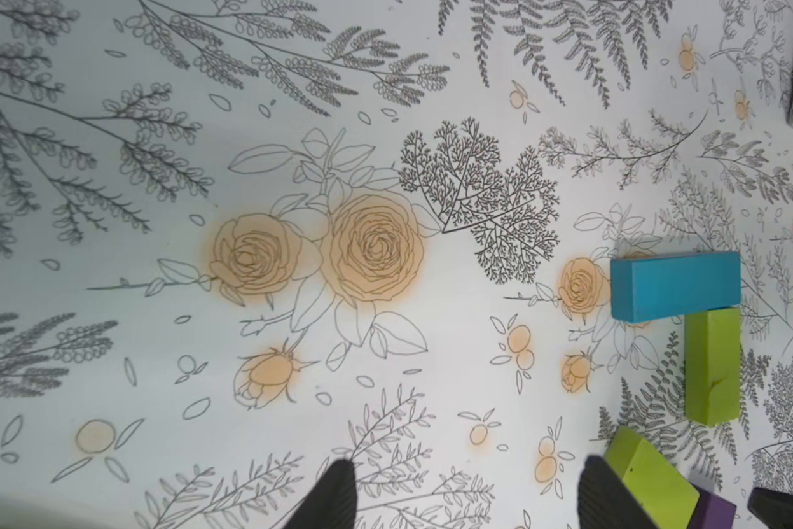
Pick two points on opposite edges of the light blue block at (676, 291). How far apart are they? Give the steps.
True size ≈ 2.9 cm
Edge pixels: (673, 255), (678, 314)
Size in pixels = √((678 - 673)² + (314 - 255)²) = 59 px
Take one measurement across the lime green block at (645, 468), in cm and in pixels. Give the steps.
True size ≈ 6.2 cm
Edge pixels: (616, 431), (688, 522)
Size in pixels = √((688 - 616)² + (522 - 431)²) = 116 px
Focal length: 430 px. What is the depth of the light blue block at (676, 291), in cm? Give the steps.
Depth = focal length × true size / size in pixels = 430 × 2.9 / 59 = 21.1 cm
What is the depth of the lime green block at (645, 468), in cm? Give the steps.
Depth = focal length × true size / size in pixels = 430 × 6.2 / 116 = 23.0 cm
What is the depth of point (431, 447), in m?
0.176
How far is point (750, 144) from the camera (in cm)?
28.0
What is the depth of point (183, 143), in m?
0.136
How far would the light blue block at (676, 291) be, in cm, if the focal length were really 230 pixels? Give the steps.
Depth = focal length × true size / size in pixels = 230 × 2.9 / 59 = 11.3 cm
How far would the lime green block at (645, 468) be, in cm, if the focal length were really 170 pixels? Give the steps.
Depth = focal length × true size / size in pixels = 170 × 6.2 / 116 = 9.1 cm
